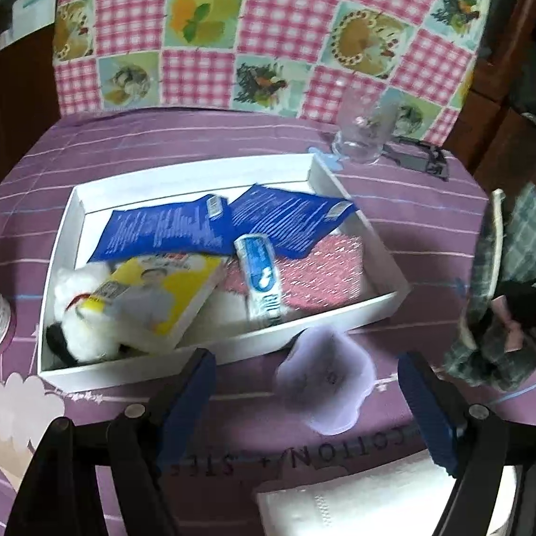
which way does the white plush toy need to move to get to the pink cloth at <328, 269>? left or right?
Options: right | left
right
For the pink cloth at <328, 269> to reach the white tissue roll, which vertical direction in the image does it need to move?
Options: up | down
down
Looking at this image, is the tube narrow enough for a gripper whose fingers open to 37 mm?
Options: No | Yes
Yes
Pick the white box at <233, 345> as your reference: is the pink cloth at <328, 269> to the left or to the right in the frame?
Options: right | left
right
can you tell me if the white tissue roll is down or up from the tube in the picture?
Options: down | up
down
